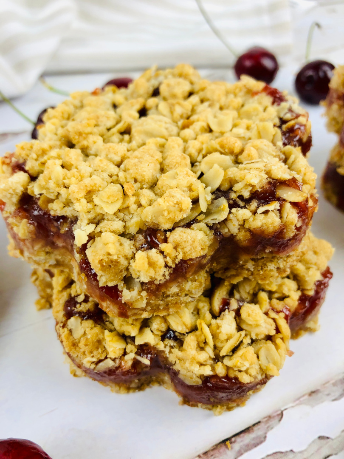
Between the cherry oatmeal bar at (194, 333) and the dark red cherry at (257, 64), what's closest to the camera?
The cherry oatmeal bar.
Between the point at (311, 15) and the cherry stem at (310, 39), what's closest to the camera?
The cherry stem at (310, 39).
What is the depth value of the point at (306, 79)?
About 315 mm.
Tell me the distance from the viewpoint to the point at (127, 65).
About 362 mm.
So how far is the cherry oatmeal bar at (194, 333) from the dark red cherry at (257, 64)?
About 175 mm.
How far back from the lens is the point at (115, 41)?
About 362 mm.
